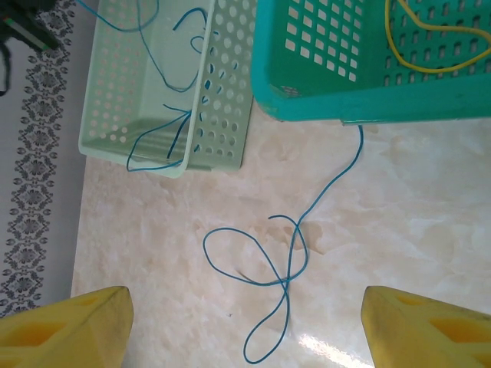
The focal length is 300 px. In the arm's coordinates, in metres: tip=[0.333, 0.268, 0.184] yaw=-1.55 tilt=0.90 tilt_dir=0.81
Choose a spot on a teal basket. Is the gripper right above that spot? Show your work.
Teal basket: pixel (324, 63)
Where the gripper would land: (402, 258)
Gap right in the image ~ -0.025 m
Gap up in the image ~ 0.138 m
Image right, in the arm's axes = (cos(yaw), sin(yaw)) = (cos(-1.55), sin(-1.55)) = (0.021, -1.000)
Image up, in the arm's axes = (-sin(yaw), cos(yaw)) = (1.000, 0.021)
Move = gap right * image right + gap up * image up = -0.025 * (0.021, -1.000) + 0.138 * (1.000, 0.021) = (0.137, 0.028) m
New position = tip + move = (0.333, 0.268) + (0.137, 0.028) = (0.470, 0.296) m
Distance to move = sqrt(0.137**2 + 0.028**2) = 0.140 m
Lined up (within 0.02 m)? 0.140 >= 0.02, so no
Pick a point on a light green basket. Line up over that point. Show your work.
Light green basket: pixel (126, 95)
Where the gripper would land: (402, 258)
Gap right in the image ~ -0.361 m
Gap up in the image ~ 0.226 m
Image right, in the arm's axes = (cos(yaw), sin(yaw)) = (cos(-1.55), sin(-1.55)) = (0.021, -1.000)
Image up, in the arm's axes = (-sin(yaw), cos(yaw)) = (1.000, 0.021)
Move = gap right * image right + gap up * image up = -0.361 * (0.021, -1.000) + 0.226 * (1.000, 0.021) = (0.218, 0.366) m
New position = tip + move = (0.333, 0.268) + (0.218, 0.366) = (0.551, 0.634) m
Distance to move = sqrt(0.218**2 + 0.366**2) = 0.426 m
Lined up to begin with (within 0.02 m)? 0.426 >= 0.02, so no
